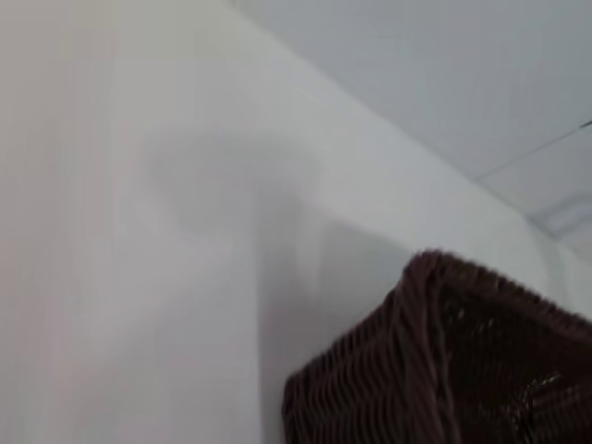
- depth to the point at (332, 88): 46.7 centimeters.
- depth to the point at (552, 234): 68.7 centimeters.
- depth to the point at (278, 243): 33.7 centimeters.
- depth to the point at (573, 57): 46.5 centimeters.
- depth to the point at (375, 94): 48.7 centimeters.
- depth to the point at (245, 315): 29.6 centimeters.
